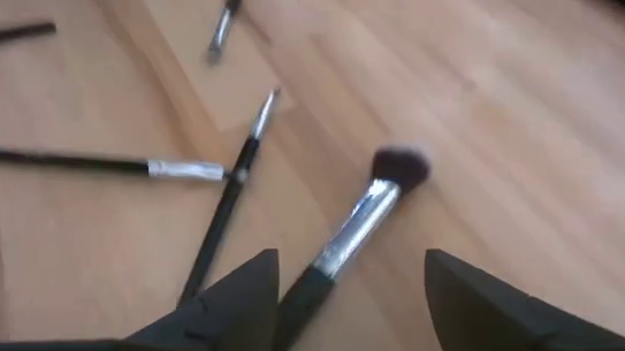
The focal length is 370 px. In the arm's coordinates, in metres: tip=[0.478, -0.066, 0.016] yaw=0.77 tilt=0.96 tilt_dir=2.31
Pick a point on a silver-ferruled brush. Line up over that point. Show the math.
Silver-ferruled brush: pixel (360, 227)
Spot straight below the gripper: (345, 301)
Error right in the image ≈ 0.005 m
Error up in the image ≈ 0.026 m
Image right, in the arm's axes = (cos(yaw), sin(yaw)) = (cos(0.77), sin(0.77)) = (0.718, 0.696)
Image up, in the arm's axes = (-sin(yaw), cos(yaw)) = (-0.696, 0.718)
Move = error right * image right + error up * image up = 0.005 * (0.718, 0.696) + 0.026 * (-0.696, 0.718) = (-0.015, 0.022) m
Goal = tip + move = (0.478, -0.066) + (-0.015, 0.022) = (0.463, -0.044) m
Length of the move = sqrt((-0.015)^2 + 0.022^2) = 0.027 m
Lined up before the move (within 0.02 m)? 0.027 >= 0.02, so no
